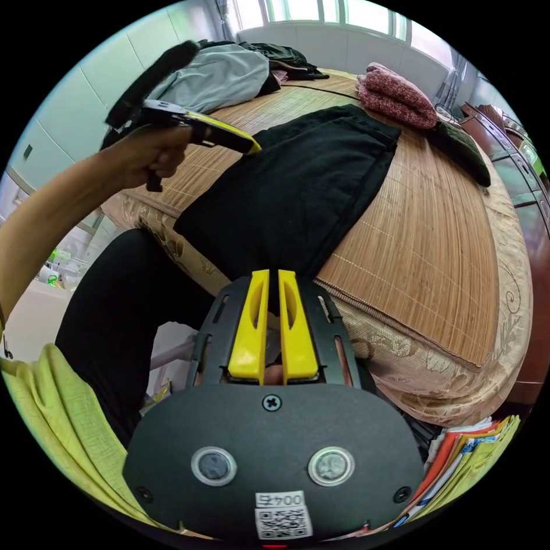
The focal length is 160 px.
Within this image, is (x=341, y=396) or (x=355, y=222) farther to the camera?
(x=355, y=222)

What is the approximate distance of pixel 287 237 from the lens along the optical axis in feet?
0.592

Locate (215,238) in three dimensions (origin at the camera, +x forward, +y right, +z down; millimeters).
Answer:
(184, -71, -43)

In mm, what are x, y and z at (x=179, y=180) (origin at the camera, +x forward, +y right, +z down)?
(250, -183, -181)

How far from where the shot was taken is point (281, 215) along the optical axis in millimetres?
189

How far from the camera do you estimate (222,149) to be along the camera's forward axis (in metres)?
0.267

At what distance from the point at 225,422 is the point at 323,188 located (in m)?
0.247

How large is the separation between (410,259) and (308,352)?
213 mm

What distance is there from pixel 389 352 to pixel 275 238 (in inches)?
7.70

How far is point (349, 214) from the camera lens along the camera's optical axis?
19.0 centimetres

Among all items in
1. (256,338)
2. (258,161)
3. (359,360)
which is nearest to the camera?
(256,338)

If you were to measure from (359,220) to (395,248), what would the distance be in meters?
0.062

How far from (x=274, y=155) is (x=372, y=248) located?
0.669 feet

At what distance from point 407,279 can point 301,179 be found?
0.649 ft

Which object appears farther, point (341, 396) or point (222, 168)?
point (222, 168)

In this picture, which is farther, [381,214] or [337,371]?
[381,214]

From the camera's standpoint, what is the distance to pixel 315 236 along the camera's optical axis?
0.585 ft

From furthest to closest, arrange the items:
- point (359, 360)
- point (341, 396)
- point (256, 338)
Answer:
point (359, 360), point (256, 338), point (341, 396)

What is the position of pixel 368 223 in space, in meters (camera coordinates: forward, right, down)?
(0.195, 0.128, -0.072)

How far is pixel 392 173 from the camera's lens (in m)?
0.223

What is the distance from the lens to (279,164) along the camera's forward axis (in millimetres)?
216

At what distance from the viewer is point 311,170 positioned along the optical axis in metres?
0.210

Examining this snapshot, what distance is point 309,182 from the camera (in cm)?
20.4
